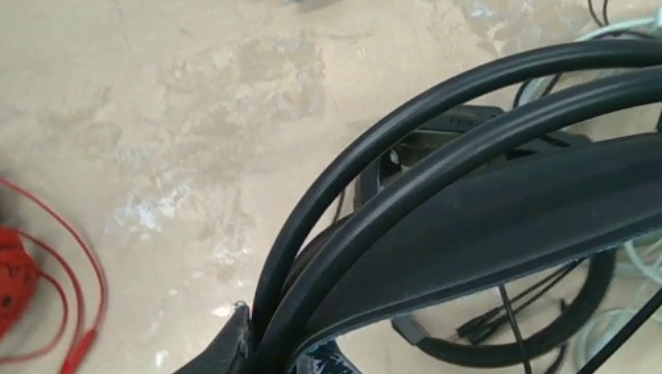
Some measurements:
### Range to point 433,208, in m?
about 0.11 metres

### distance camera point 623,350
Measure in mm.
about 405 millimetres

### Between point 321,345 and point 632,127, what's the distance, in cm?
about 41 centimetres

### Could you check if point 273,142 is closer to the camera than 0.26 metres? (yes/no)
no

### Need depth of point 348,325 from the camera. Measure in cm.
about 11 centimetres

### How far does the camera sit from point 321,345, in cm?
about 11 centimetres

